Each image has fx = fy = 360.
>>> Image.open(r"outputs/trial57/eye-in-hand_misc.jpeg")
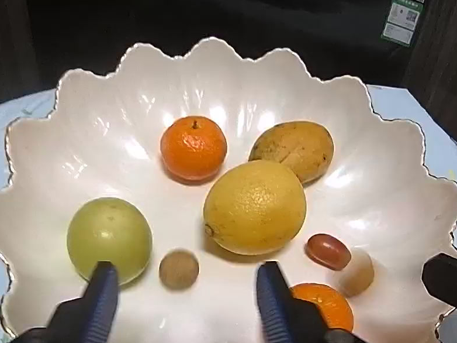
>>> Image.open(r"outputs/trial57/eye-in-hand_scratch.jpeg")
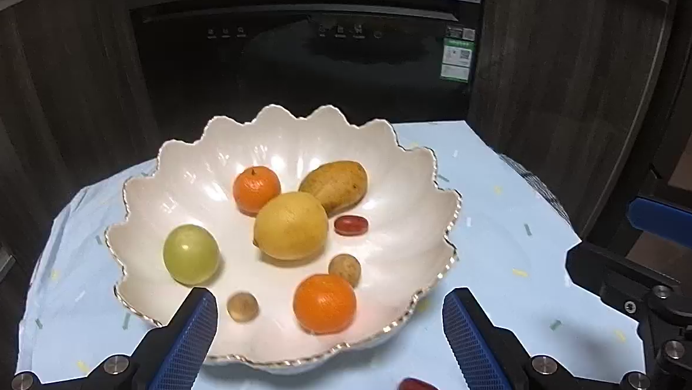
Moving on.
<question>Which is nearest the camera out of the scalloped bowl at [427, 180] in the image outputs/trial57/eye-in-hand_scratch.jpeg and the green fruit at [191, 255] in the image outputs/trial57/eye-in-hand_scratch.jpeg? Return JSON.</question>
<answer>{"estimate": "green fruit"}</answer>
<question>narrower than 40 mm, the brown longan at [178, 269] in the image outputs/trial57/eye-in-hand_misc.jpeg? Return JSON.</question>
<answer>{"estimate": true}</answer>
